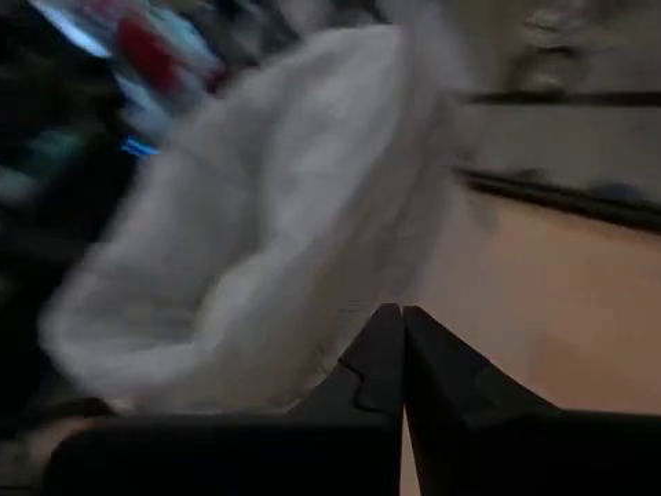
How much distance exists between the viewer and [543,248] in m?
0.432

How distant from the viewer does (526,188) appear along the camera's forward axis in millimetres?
481

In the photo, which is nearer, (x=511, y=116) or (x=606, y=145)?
(x=606, y=145)

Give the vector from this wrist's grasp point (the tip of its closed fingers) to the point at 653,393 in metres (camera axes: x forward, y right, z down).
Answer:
(0.199, 0.218, 0.086)

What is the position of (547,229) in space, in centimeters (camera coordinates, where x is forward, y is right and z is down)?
(44.3, 22.1, -1.9)

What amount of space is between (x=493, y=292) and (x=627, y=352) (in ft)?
0.417

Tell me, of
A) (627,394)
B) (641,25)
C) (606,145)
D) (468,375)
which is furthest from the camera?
(641,25)

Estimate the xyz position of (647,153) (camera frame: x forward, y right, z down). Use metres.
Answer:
(1.237, 0.919, -0.273)

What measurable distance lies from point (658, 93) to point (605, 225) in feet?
4.251

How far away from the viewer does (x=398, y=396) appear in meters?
0.064

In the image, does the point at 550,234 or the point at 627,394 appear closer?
the point at 627,394

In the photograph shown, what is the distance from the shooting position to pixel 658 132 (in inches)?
49.48

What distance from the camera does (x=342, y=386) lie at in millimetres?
65

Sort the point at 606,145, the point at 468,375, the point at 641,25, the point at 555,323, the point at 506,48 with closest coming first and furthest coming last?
the point at 468,375 → the point at 555,323 → the point at 606,145 → the point at 641,25 → the point at 506,48

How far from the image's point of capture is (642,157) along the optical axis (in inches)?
48.77

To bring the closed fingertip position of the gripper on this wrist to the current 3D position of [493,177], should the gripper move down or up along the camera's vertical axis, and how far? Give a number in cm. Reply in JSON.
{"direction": "up", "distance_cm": 10.3}

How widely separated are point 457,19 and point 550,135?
3.997 ft

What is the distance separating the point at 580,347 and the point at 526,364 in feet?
0.148

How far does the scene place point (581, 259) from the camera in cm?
40.2

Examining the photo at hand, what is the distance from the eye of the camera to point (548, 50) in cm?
177.6

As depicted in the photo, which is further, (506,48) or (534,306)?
(506,48)

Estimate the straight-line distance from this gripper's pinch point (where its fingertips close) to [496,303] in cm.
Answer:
35.0

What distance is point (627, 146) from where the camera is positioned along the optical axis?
129.1 cm

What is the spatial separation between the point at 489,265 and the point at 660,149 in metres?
1.130

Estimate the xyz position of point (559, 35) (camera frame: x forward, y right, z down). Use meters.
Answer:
(1.797, 0.952, -0.884)

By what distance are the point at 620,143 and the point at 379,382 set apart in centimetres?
156.0

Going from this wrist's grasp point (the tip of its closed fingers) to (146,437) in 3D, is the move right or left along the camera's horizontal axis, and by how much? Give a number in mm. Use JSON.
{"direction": "left", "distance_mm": 30}
